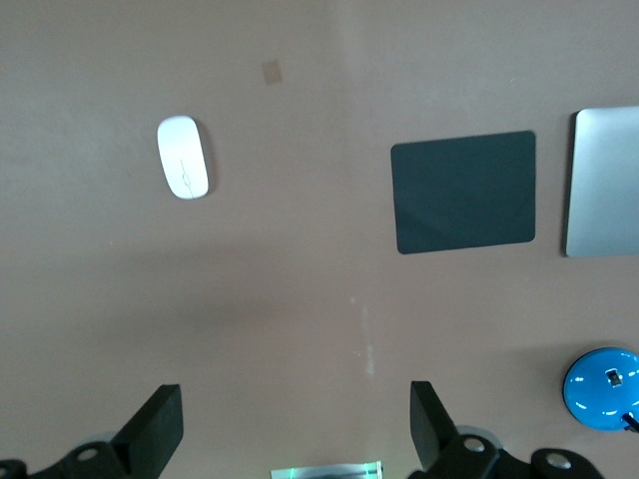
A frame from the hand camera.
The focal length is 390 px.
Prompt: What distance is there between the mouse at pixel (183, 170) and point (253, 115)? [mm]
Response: 126 mm.

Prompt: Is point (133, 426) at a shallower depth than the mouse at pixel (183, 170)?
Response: Yes.

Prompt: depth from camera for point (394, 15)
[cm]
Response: 51.3 cm.

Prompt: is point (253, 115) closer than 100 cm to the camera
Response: Yes.

